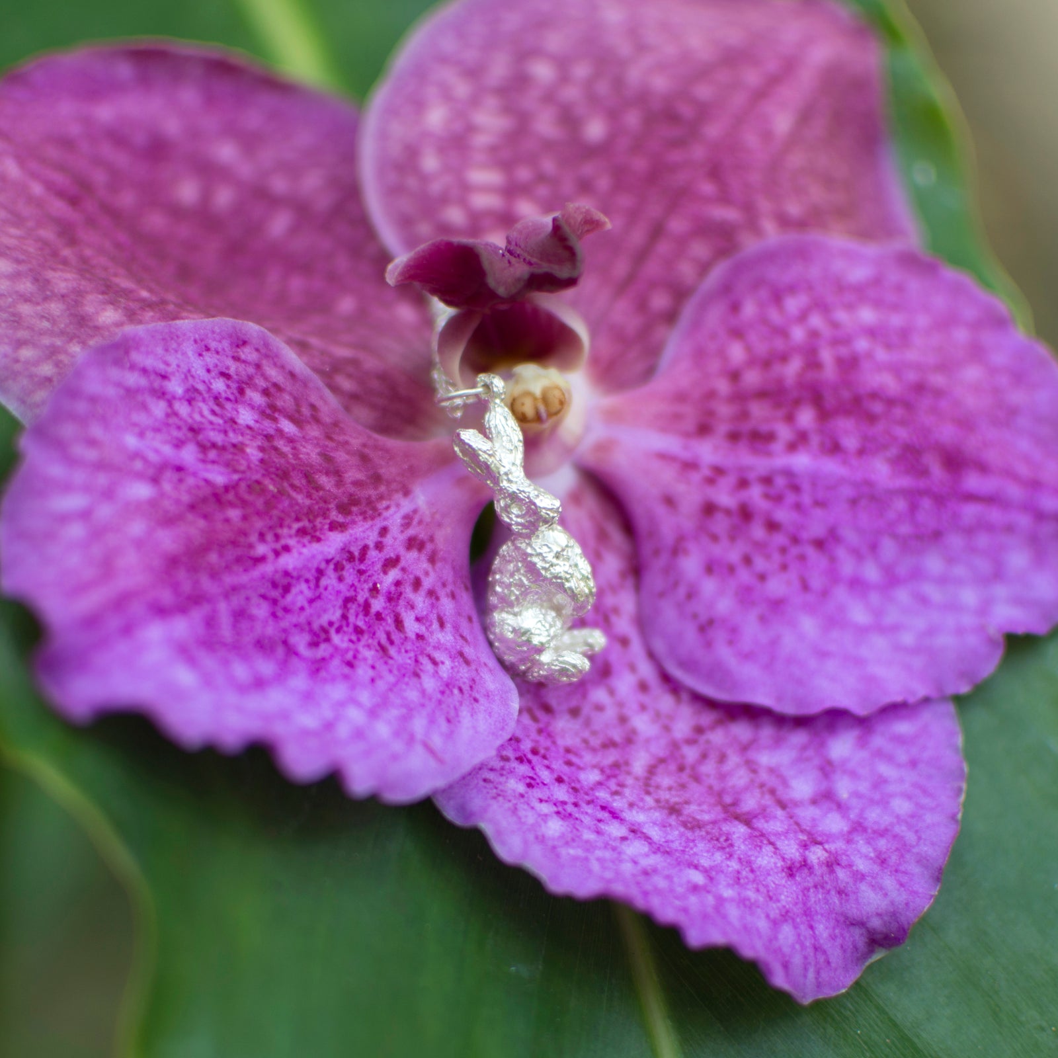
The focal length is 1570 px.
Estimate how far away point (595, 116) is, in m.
0.137
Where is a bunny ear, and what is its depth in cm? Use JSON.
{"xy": [505, 436], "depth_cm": 11.5}
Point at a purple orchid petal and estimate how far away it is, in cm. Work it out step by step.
Pixel: (721, 802)
Opposite edges: (518, 722), (936, 887)
Size in the image = sqrt((936 - 518)**2 + (887 - 722)**2) = 449 px
Actual size ~ 3.3 cm
Distance from the camera = focal length * actual size / size in the image = 1570 * 3.3 / 449 = 11.5 cm
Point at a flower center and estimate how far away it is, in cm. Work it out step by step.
Pixel: (511, 322)
Opposite edges: (492, 243), (549, 470)
Size in the image = sqrt((549 - 492)**2 + (470 - 243)**2) = 234 px
Actual size ~ 1.8 cm
Distance from the camera = focal length * actual size / size in the image = 1570 * 1.8 / 234 = 12.1 cm
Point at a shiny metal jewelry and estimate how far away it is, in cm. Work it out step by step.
Pixel: (529, 555)
Opposite edges: (481, 375), (563, 682)
Size in the image = sqrt((563 - 481)**2 + (682 - 375)**2) = 318 px
Actual size ~ 2.3 cm
Distance from the camera = focal length * actual size / size in the image = 1570 * 2.3 / 318 = 11.4 cm
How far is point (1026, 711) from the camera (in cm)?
13.2
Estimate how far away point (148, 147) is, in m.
0.128
